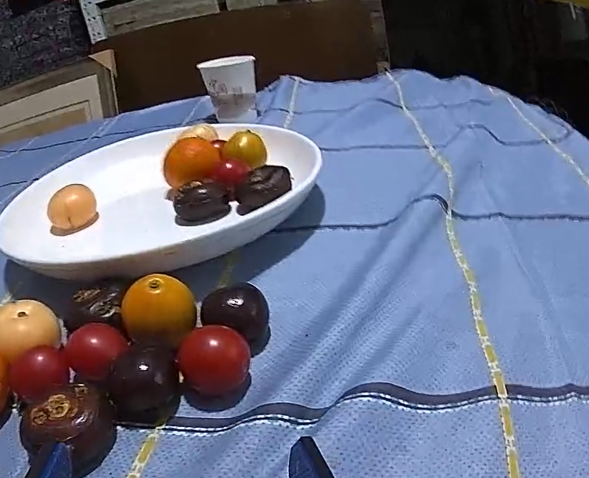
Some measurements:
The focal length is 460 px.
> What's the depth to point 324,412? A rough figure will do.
approx. 7 inches
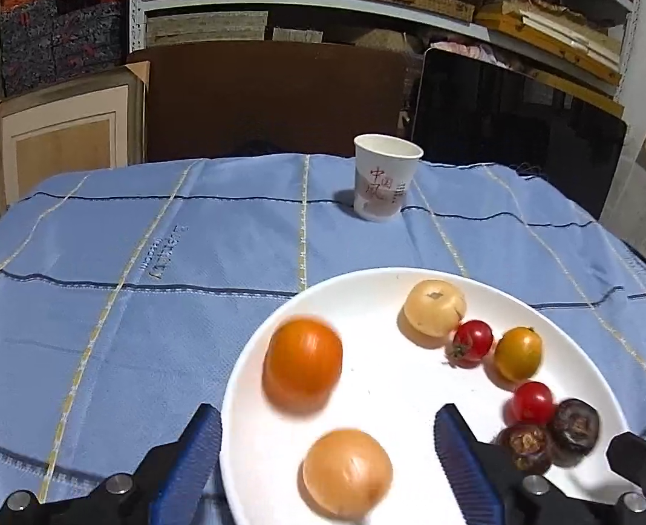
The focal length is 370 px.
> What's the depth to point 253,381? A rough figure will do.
approx. 7 inches
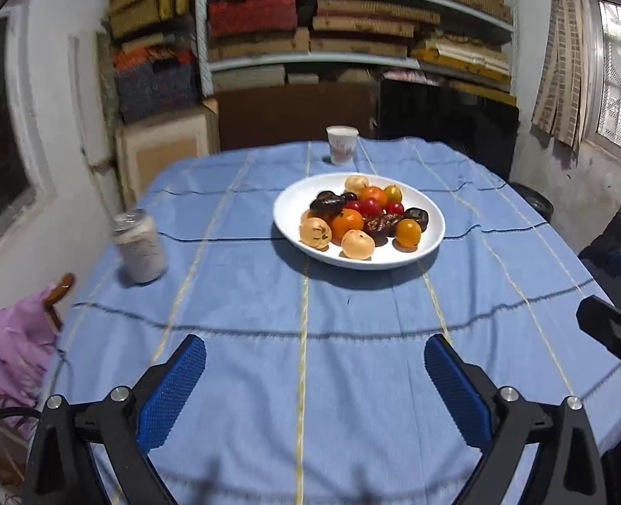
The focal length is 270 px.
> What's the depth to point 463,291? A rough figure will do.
approx. 12 inches
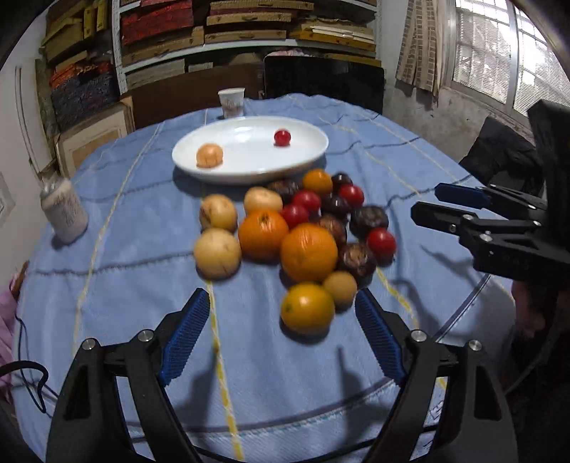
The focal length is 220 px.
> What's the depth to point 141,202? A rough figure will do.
approx. 11 inches
